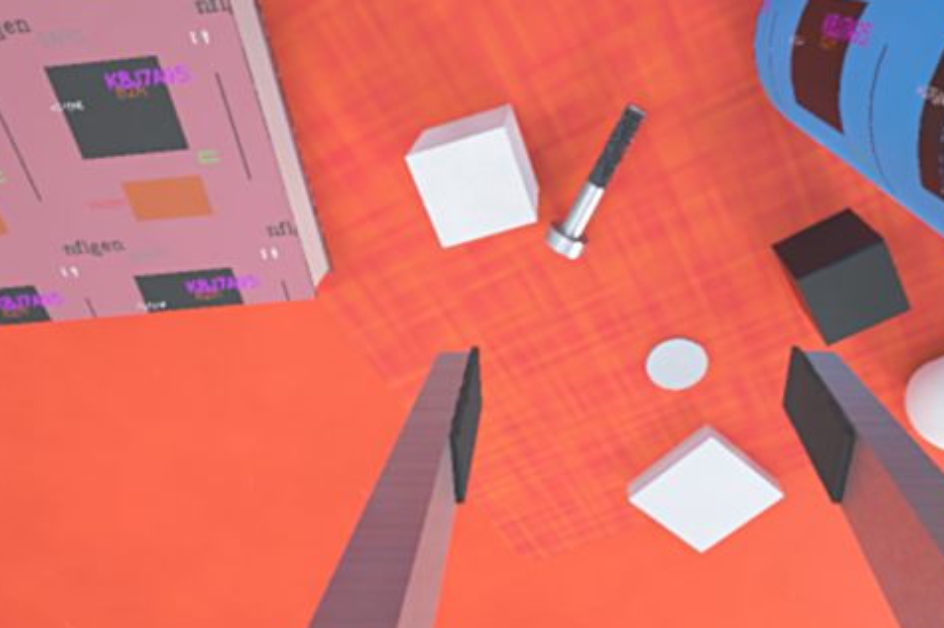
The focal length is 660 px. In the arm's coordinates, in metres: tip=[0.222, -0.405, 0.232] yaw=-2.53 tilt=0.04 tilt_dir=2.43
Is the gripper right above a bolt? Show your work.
Bolt: pixel (593, 187)
Going straight down, the gripper lands at: (587, 125)
Error right in the picture ≈ 0.002 m
Error up in the picture ≈ -0.018 m
Picture right, in the arm's axes = (cos(yaw), sin(yaw)) = (cos(-2.53), sin(-2.53)) = (-0.819, -0.574)
Picture up, in the arm's axes = (-sin(yaw), cos(yaw)) = (0.574, -0.819)
Move = error right × picture right + error up × picture up = 0.002 × (-0.819, -0.574) + (-0.018) × (0.574, -0.819) = (-0.012, 0.014) m
Goal = tip + move = (0.222, -0.405) + (-0.012, 0.014) = (0.210, -0.391) m
Distance to move = √((-0.012)² + 0.014²) = 0.018 m
Lined up (within 0.02 m)? 0.018 < 0.02, so yes
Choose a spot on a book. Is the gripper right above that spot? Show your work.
Book: pixel (102, 66)
Going straight down, the gripper lands at: (587, 125)
Error right in the picture ≈ -0.145 m
Error up in the picture ≈ 0.023 m
Picture right, in the arm's axes = (cos(yaw), sin(yaw)) = (cos(-2.53), sin(-2.53)) = (-0.819, -0.574)
Picture up, in the arm's axes = (-sin(yaw), cos(yaw)) = (0.574, -0.819)
Move = error right × picture right + error up × picture up = -0.145 × (-0.819, -0.574) + 0.023 × (0.574, -0.819) = (0.132, 0.064) m
Goal = tip + move = (0.222, -0.405) + (0.132, 0.064) = (0.354, -0.341) m
Distance to move = √(0.132² + 0.064²) = 0.147 m
Lined up (within 0.02 m)? 0.147 ≥ 0.02, so no
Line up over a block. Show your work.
Block: pixel (841, 276)
Going straight down, the gripper lands at: (587, 125)
Error right in the picture ≈ 0.083 m
Error up in the picture ≈ -0.042 m
Picture right, in the arm's axes = (cos(yaw), sin(yaw)) = (cos(-2.53), sin(-2.53)) = (-0.819, -0.574)
Picture up, in the arm's axes = (-sin(yaw), cos(yaw)) = (0.574, -0.819)
Move = error right × picture right + error up × picture up = 0.083 × (-0.819, -0.574) + (-0.042) × (0.574, -0.819) = (-0.092, -0.013) m
Goal = tip + move = (0.222, -0.405) + (-0.092, -0.013) = (0.130, -0.418) m
Distance to move = √((-0.092)² + (-0.013)²) = 0.093 m
Already lined up (within 0.02 m)? 0.093 ≥ 0.02, so no
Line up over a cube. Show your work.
Cube: pixel (474, 177)
Going straight down, the gripper lands at: (587, 125)
Error right in the picture ≈ -0.035 m
Error up in the picture ≈ -0.008 m
Picture right, in the arm's axes = (cos(yaw), sin(yaw)) = (cos(-2.53), sin(-2.53)) = (-0.819, -0.574)
Picture up, in the arm's axes = (-sin(yaw), cos(yaw)) = (0.574, -0.819)
Move = error right × picture right + error up × picture up = -0.035 × (-0.819, -0.574) + (-0.008) × (0.574, -0.819) = (0.024, 0.027) m
Goal = tip + move = (0.222, -0.405) + (0.024, 0.027) = (0.246, -0.378) m
Distance to move = √(0.024² + 0.027²) = 0.036 m
Already lined up (within 0.02 m)? 0.036 ≥ 0.02, so no
